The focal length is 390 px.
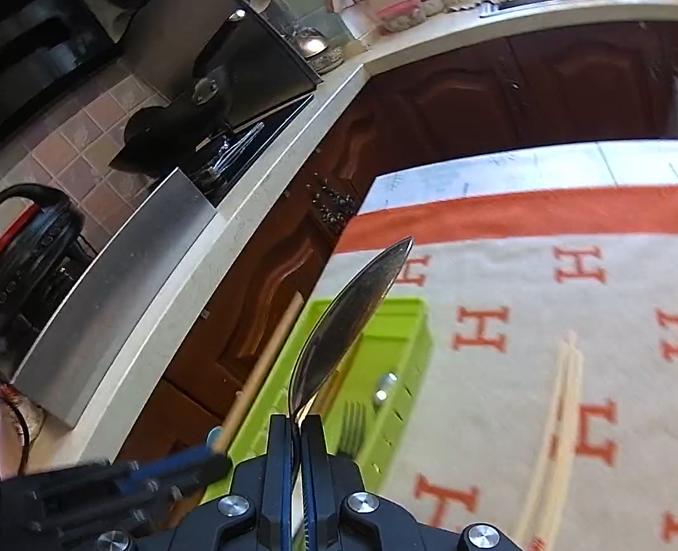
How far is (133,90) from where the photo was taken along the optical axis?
3.029 ft

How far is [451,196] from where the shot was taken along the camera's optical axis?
0.461 meters

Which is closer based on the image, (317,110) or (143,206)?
(143,206)

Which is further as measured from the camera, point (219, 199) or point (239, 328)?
point (219, 199)

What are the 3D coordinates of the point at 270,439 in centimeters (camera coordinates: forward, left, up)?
(9.8, 1.8, -4.5)

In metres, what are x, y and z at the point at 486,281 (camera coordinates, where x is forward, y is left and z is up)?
(0.335, -0.134, -0.002)

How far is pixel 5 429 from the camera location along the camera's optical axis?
0.344 m

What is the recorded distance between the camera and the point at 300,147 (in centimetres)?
60.8

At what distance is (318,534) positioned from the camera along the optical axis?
65 mm

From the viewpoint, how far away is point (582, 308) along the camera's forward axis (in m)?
0.265

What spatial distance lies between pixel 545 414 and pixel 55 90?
3.605 feet

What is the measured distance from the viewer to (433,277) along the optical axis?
1.223ft

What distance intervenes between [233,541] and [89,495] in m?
0.146

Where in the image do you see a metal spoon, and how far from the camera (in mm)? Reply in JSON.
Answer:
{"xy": [341, 330], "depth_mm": 121}

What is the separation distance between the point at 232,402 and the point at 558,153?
0.533 m

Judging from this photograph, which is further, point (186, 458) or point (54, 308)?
point (54, 308)

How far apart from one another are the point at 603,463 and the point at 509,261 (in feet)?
0.658

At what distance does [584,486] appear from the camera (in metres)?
0.176
